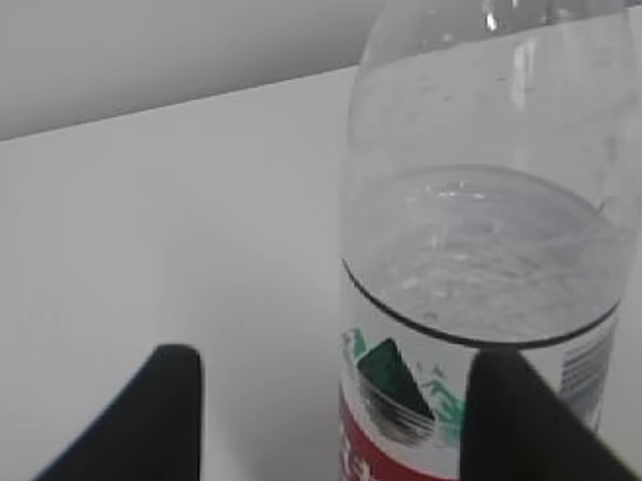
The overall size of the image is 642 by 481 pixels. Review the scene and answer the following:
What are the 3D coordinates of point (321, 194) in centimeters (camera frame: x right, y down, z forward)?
(0.0, -2.2, 45.9)

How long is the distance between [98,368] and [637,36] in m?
0.423

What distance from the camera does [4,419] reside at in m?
0.340

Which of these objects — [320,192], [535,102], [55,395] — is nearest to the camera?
[535,102]

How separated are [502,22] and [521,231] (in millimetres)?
39

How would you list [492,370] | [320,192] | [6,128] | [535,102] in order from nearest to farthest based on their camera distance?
[492,370] < [535,102] < [320,192] < [6,128]

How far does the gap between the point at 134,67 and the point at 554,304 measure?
1.316ft

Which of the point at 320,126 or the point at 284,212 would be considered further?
the point at 320,126

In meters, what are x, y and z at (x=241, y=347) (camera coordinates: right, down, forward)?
(-0.030, 0.040, 0.369)

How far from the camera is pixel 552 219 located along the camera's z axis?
0.180m

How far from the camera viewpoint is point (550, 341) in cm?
18.6

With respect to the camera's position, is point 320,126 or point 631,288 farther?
point 320,126

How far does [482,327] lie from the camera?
183mm

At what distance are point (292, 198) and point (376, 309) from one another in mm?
266

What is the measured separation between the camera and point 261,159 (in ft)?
1.591

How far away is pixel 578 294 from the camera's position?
184 mm

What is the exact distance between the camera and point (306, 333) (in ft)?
1.231

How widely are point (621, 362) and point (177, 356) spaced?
0.916ft

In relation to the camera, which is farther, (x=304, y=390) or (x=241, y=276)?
(x=241, y=276)

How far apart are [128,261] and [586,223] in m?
0.269

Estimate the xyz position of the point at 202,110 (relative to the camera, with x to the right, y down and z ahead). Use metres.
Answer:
(-0.066, -0.073, 0.532)

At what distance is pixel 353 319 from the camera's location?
0.669ft

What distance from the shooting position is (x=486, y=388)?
108mm
